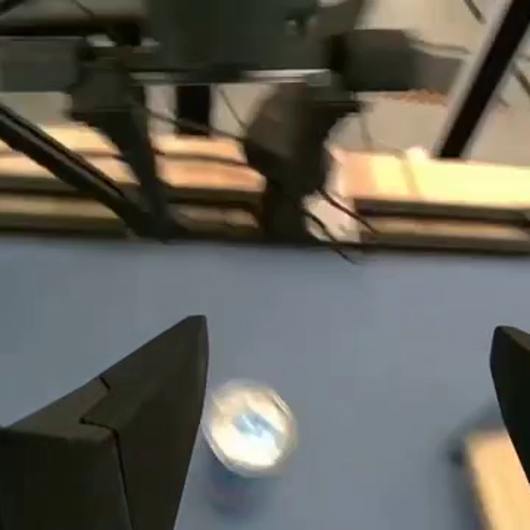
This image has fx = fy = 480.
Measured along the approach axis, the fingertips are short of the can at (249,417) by 15.4 centimeters.
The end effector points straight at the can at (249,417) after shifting 4.8 centimeters left and 13.9 centimeters down.
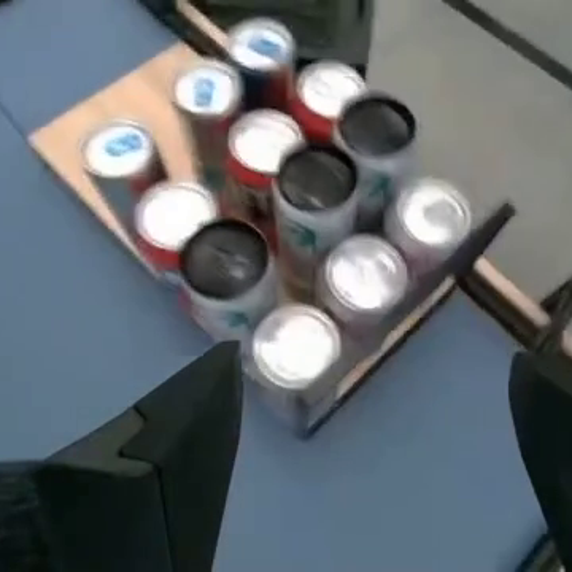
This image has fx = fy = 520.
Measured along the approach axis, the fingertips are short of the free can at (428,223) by 27.0 centimeters.
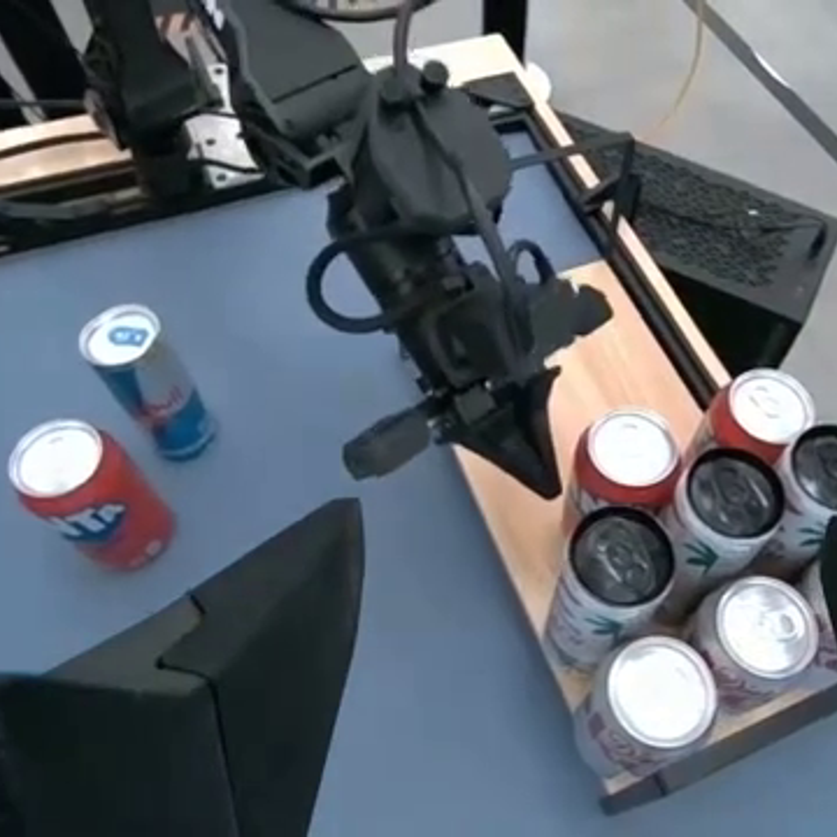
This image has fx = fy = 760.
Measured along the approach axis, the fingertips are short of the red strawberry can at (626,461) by 29.6 centimeters.
